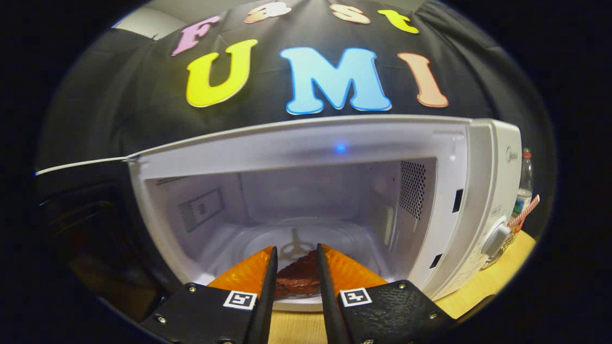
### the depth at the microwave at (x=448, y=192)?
Looks like 4.0 in.

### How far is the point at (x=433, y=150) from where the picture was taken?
The depth is 3.8 in.

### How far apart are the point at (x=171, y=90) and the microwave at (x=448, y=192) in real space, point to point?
~33.6 in

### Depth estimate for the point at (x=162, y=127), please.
The depth is 19.6 in.

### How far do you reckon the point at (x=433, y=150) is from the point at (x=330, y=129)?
Looks like 2.9 in.

